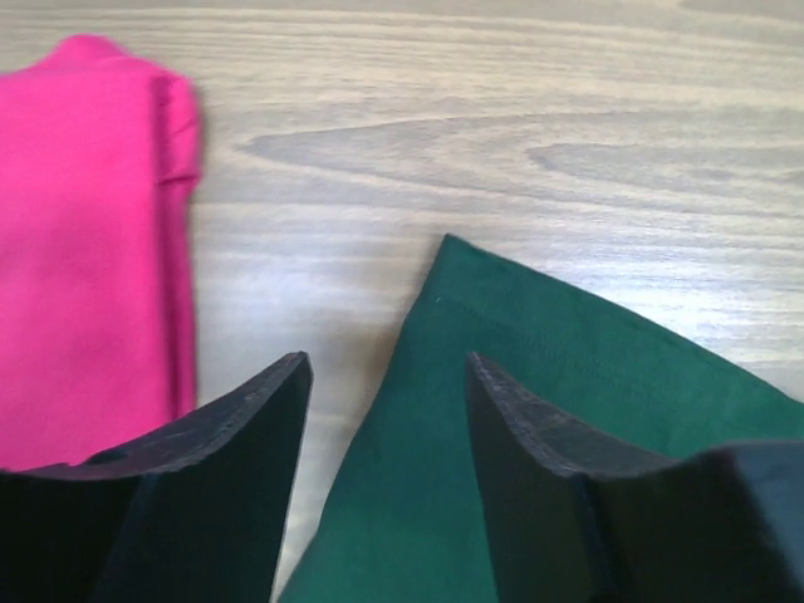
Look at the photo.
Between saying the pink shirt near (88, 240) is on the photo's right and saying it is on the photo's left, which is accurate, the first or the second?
the second

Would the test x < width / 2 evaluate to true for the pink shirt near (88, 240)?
yes

